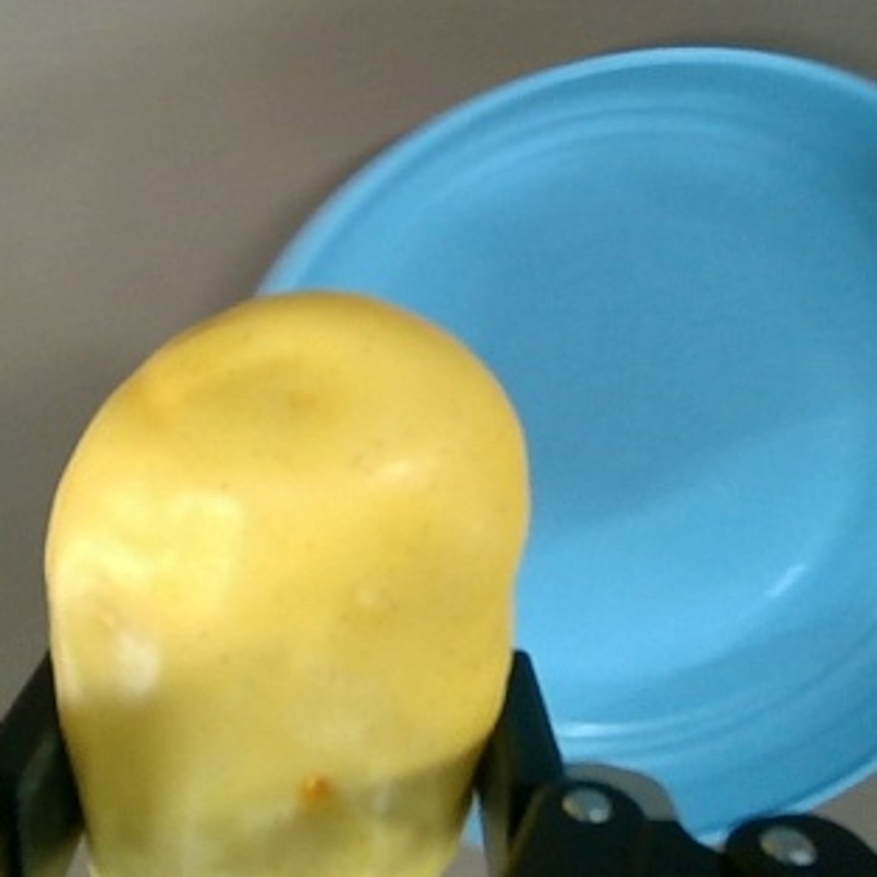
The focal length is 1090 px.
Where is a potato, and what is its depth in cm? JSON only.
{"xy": [288, 529], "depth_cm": 12.1}
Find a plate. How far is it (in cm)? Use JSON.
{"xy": [774, 324], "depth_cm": 25.9}
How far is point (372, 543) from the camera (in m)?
0.12
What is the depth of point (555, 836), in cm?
10.9
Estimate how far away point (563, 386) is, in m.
0.26
